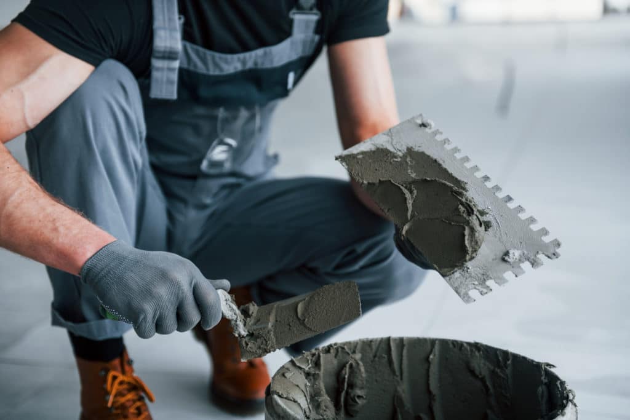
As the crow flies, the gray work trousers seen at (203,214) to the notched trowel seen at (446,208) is 0.48 metres.
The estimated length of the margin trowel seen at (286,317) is 0.29 metres.
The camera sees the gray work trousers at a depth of 1.63 metres.
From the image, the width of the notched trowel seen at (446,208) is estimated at 0.13 metres.
